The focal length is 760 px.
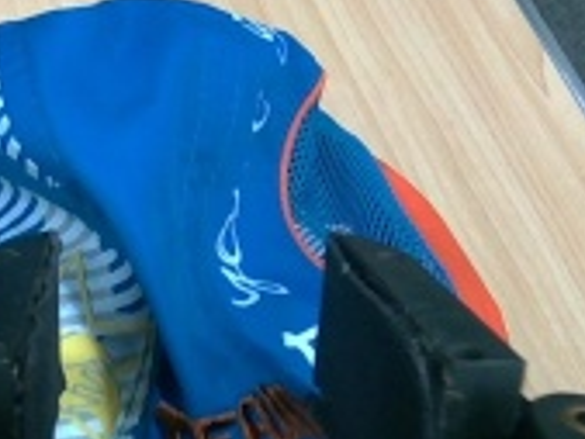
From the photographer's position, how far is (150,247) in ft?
0.345

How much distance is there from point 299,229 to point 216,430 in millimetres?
81

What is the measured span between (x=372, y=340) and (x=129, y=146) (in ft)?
0.165

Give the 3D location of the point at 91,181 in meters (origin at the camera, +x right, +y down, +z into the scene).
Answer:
(-0.028, -0.005, 0.102)

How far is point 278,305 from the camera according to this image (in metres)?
0.146

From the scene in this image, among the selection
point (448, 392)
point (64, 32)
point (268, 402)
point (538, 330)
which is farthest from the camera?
point (538, 330)

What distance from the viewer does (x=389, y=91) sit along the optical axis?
18.89 inches

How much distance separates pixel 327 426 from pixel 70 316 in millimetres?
47

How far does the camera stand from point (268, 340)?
13.4cm

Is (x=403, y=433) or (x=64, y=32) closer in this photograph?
(x=403, y=433)

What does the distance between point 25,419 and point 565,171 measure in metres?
0.468

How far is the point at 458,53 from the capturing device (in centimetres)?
50.7

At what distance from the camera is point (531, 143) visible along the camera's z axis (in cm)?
49.6

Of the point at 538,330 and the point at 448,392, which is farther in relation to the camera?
the point at 538,330

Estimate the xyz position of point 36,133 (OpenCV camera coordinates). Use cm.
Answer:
(-4.0, -1.4, 11.3)

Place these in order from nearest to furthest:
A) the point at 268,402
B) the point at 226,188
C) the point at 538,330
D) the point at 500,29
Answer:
1. the point at 268,402
2. the point at 226,188
3. the point at 538,330
4. the point at 500,29

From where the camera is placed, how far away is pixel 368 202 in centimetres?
18.5

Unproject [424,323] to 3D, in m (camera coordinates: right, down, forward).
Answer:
(0.012, 0.010, 0.078)

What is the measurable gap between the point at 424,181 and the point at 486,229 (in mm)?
44

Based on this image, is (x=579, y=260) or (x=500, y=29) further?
(x=500, y=29)

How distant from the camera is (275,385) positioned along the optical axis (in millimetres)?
90

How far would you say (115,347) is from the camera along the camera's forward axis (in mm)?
116

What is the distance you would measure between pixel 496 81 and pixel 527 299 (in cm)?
14.1
